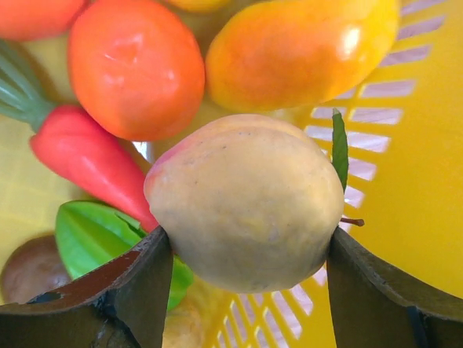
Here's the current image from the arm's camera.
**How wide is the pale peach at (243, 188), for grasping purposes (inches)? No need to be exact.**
3in

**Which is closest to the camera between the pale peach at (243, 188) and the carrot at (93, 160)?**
the pale peach

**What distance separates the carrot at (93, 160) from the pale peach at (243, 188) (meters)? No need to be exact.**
0.13m

